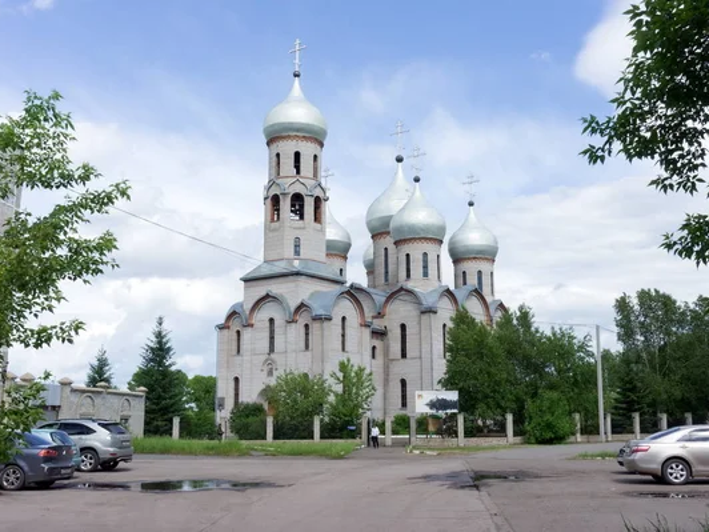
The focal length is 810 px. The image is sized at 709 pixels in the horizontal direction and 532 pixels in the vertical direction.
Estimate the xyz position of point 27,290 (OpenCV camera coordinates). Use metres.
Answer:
(-2.89, 0.21, 7.16)

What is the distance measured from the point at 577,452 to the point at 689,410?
3024 cm

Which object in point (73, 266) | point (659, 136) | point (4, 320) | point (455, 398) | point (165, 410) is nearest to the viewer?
point (4, 320)

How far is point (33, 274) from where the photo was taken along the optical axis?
7.09 m

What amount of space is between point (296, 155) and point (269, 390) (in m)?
14.5

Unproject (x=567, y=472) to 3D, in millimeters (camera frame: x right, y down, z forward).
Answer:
(5470, 5315, 20631)

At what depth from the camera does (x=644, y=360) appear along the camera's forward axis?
59.0m

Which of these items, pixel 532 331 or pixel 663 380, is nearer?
pixel 532 331

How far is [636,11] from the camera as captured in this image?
27.8 feet

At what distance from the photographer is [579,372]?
42900mm

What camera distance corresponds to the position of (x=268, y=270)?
48.9 m

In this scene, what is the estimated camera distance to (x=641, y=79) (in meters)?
9.06

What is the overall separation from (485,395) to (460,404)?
167 centimetres

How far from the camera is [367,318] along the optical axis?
52712mm

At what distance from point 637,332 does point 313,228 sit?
27752mm

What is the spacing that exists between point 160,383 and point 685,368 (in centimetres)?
3526

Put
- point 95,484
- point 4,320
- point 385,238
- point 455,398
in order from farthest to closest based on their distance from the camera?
point 385,238, point 455,398, point 95,484, point 4,320

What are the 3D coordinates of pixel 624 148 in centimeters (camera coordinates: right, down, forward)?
(328, -142, 972)

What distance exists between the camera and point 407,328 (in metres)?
51.6

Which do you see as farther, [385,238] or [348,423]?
[385,238]

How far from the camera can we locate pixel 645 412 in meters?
52.8

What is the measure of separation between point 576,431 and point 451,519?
3317 cm

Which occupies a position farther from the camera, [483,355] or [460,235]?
[460,235]
